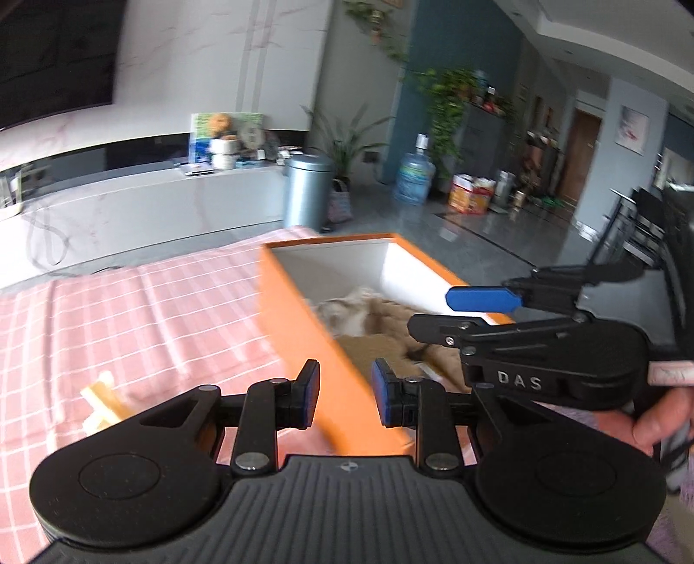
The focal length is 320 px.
Pixel x=168, y=61 appears at a camera distance of 1.07 meters.
Pixel x=493, y=245 appears at a camera distance of 2.11 meters.
Pixel x=600, y=208 appears at a camera distance of 3.04 meters.
Pixel x=192, y=105 appears at a camera distance of 1.29 meters.
Pixel x=450, y=72 appears at a camera distance of 2.15 meters.
Pixel x=240, y=217 appears at a camera distance of 1.57 meters.
Pixel x=515, y=126 lies at roughly 2.93 meters from the camera.
A straight line from pixel x=515, y=126 to pixel x=493, y=245 would be 1.89 meters long.
